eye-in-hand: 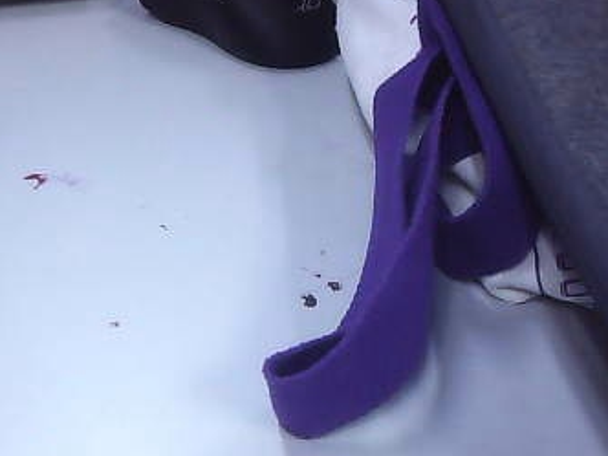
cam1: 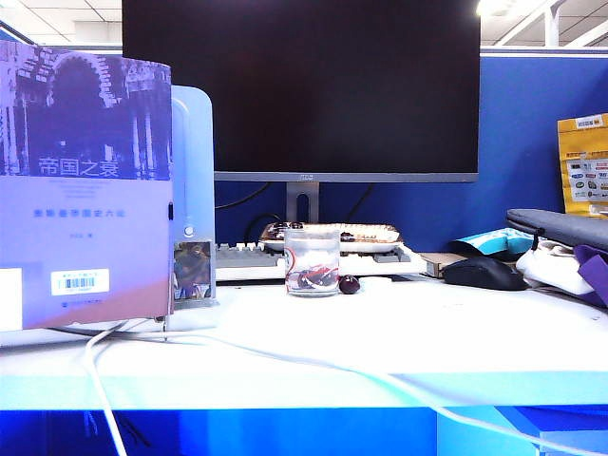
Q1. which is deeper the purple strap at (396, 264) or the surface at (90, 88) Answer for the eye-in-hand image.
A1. The surface at (90, 88).

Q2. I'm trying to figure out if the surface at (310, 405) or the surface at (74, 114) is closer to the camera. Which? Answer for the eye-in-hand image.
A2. The surface at (310, 405).

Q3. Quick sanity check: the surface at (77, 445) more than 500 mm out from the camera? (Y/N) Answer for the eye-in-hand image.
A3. N.

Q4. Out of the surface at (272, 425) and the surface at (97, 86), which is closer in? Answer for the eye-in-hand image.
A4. The surface at (272, 425).

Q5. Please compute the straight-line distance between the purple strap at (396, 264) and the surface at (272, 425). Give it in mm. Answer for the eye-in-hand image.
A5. About 64 mm.

